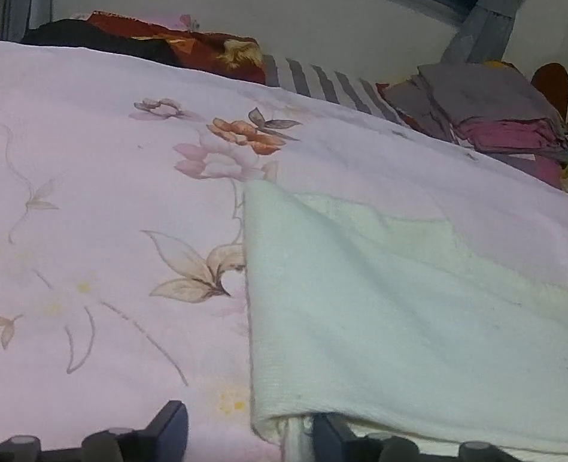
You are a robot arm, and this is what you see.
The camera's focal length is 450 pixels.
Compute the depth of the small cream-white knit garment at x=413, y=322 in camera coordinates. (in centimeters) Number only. 21.9
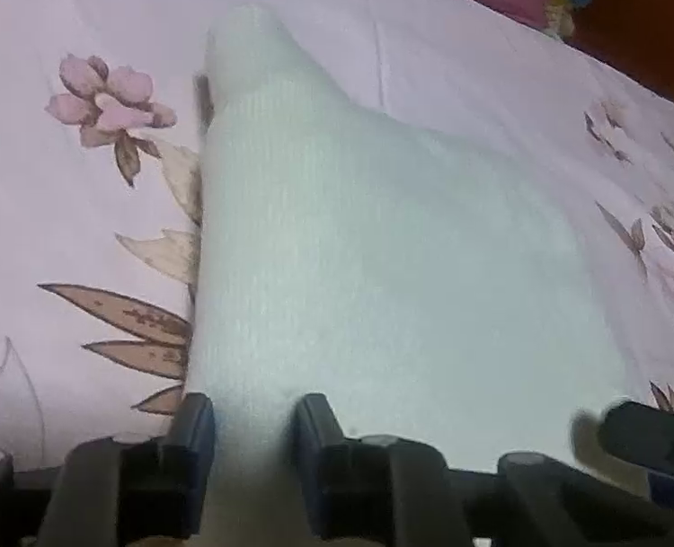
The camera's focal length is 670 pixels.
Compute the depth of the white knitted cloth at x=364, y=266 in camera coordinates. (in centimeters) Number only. 21.3
